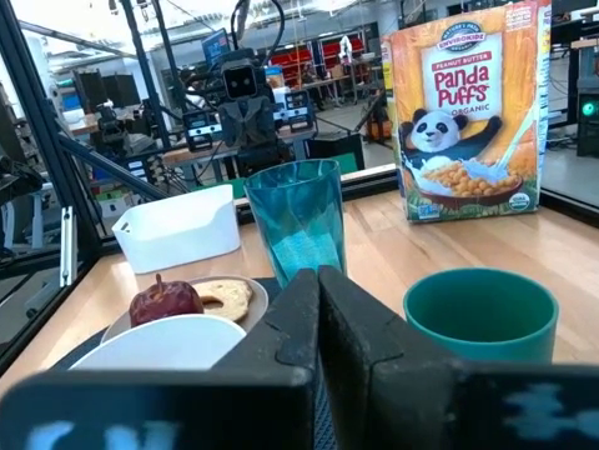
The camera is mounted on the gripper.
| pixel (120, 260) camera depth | 28.4 in. |
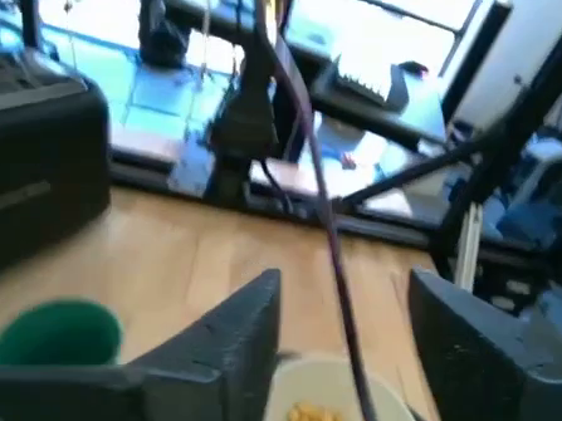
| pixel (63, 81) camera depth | 16.4 in. |
